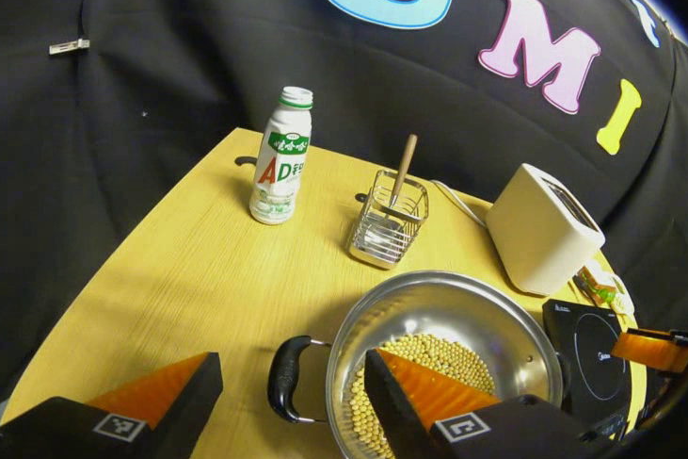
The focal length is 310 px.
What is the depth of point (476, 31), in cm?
47.0
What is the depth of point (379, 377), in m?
0.118
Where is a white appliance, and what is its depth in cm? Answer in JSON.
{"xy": [546, 234], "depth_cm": 36.4}
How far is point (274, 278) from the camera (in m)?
0.349
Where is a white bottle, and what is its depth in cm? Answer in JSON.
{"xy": [287, 132], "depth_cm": 33.8}
